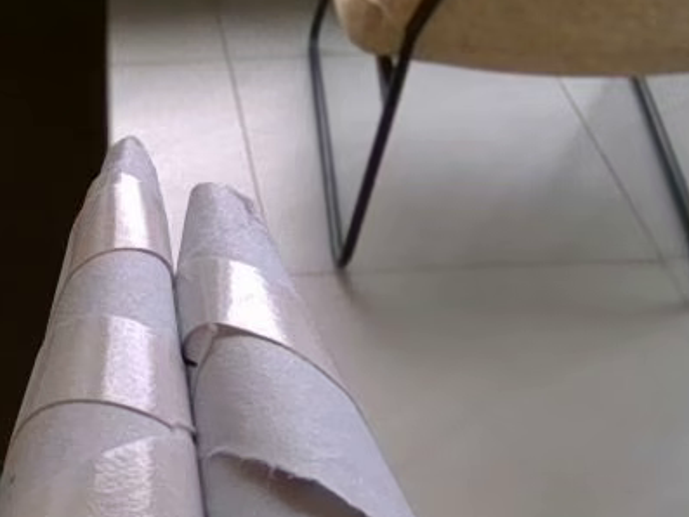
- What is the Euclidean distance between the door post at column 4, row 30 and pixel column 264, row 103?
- About 5.0ft.
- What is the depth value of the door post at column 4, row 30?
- Maybe 1.8ft.
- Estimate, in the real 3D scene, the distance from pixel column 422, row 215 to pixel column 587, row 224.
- 0.8ft
